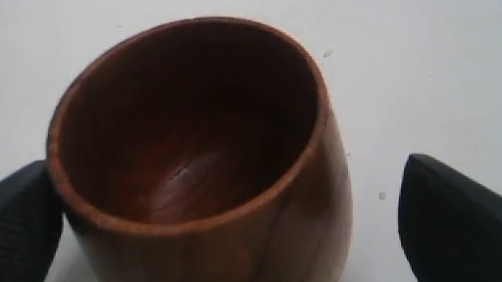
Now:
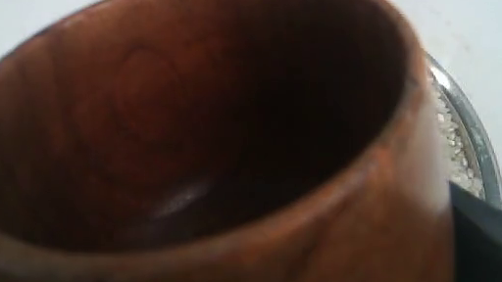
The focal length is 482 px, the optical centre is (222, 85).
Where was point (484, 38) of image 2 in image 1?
out of view
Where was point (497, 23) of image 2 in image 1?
out of view
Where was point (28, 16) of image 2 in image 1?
out of view
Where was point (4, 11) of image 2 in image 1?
out of view
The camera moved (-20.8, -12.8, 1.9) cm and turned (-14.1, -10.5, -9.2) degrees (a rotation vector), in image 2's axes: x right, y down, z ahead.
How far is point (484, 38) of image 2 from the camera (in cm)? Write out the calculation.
In image 1: out of view, so can't triangulate
Depth ≈ 29.4 cm
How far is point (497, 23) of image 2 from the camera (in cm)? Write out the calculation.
In image 1: out of view, so can't triangulate
Depth ≈ 29.8 cm
